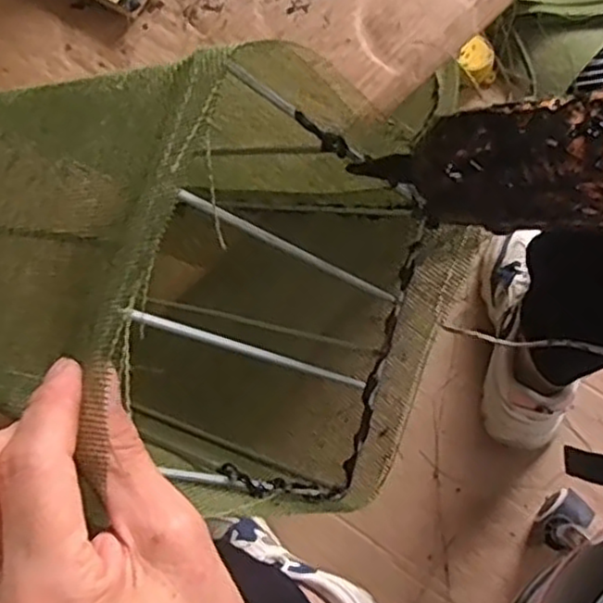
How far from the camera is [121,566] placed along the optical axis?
19.8cm

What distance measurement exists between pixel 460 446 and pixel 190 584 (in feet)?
2.02

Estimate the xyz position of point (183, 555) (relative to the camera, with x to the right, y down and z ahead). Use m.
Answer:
(-0.033, 0.073, 0.205)

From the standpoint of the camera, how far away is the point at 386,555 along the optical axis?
74.8 cm

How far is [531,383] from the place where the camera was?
2.256 feet

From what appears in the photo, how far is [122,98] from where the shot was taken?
259mm

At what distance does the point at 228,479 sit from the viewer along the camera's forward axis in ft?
0.87

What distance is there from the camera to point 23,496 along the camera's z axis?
183 millimetres

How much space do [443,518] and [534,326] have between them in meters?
0.24

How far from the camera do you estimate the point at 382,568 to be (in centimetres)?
74.5

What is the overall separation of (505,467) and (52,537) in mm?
664

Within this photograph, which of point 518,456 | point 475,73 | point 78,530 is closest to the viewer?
point 78,530

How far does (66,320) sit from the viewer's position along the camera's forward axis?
0.809 ft

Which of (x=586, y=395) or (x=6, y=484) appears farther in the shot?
(x=586, y=395)

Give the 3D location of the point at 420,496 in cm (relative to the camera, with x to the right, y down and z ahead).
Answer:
(13.0, 21.3, 76.3)

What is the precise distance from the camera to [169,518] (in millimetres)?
208

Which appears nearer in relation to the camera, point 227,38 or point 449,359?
point 227,38

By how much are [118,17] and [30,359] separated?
1.244ft

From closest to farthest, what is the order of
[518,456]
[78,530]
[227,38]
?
[78,530] < [227,38] < [518,456]

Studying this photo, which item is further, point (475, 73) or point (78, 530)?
point (475, 73)

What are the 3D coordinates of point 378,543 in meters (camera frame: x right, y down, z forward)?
(0.083, 0.259, 0.751)

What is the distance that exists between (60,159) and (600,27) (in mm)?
807

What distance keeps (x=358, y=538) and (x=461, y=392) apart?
0.641 feet
